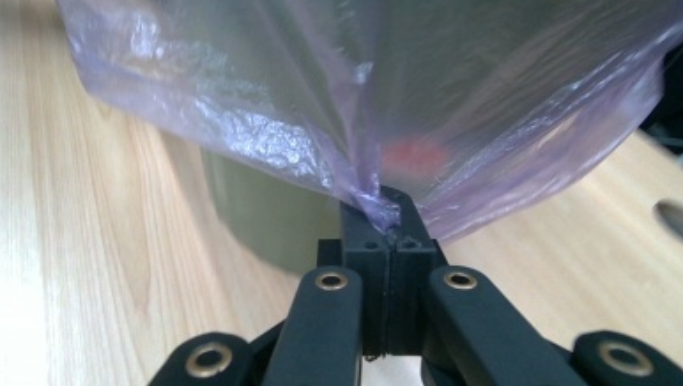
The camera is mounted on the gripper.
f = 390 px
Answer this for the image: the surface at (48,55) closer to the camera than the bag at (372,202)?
no

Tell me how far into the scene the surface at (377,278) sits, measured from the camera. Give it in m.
~0.079 m

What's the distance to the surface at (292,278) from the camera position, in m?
~0.209 m

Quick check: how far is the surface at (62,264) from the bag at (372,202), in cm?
~17.0 cm

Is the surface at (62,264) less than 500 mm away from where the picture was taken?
yes

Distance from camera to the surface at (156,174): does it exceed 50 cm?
no

